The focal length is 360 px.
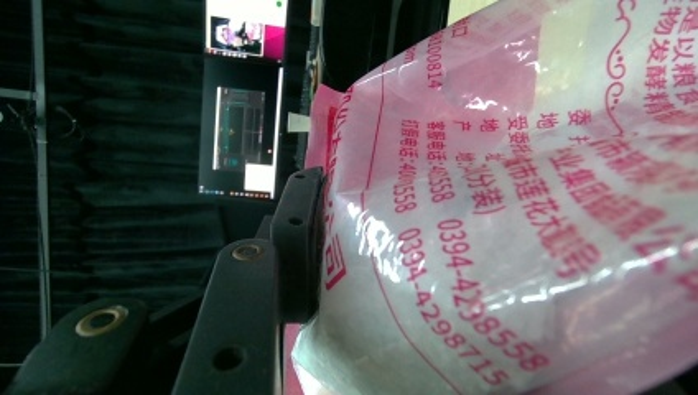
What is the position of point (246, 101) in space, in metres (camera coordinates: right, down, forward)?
(-0.501, -0.475, 1.765)

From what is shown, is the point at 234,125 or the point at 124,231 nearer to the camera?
the point at 234,125

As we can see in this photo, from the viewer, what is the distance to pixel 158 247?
6.858ft

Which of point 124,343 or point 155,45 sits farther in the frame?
point 155,45

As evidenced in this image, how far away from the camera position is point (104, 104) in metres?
1.956

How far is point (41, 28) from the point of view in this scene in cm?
185.3

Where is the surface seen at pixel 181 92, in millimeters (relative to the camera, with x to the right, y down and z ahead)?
(-916, -576, 1966)

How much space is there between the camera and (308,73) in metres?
1.499

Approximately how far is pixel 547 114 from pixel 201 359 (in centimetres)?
10.4

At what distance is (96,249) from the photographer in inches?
81.43

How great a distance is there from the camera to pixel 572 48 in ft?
0.330

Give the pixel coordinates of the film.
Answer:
(509,214)

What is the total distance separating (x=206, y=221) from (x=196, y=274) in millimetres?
331

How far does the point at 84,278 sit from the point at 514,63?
8.544 ft

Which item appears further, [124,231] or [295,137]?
[124,231]

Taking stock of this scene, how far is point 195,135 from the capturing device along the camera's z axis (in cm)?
200.3

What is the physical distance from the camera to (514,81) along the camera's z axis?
4.09 inches

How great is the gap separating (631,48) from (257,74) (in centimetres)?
182.7
